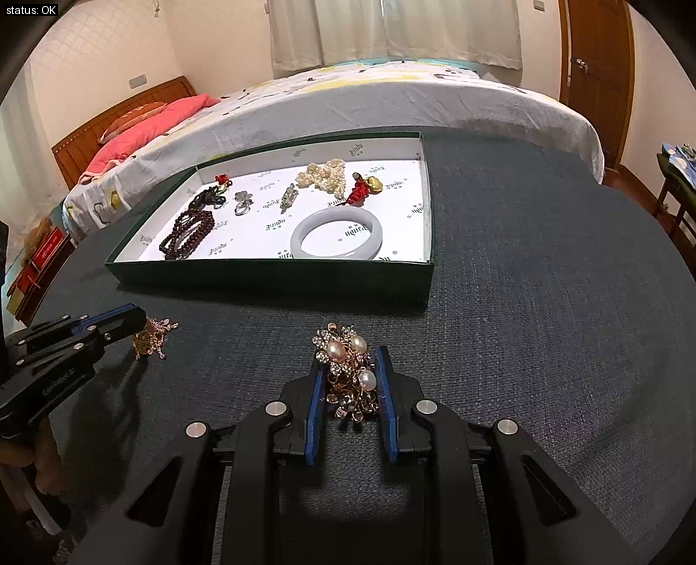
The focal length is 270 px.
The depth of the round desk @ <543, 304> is five inches.
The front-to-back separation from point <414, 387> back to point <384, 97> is eleven inches.
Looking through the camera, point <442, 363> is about five inches away.
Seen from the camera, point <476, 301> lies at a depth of six inches.
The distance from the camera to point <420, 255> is seven inches.
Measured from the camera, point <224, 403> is five inches away.
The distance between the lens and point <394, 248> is seven inches.
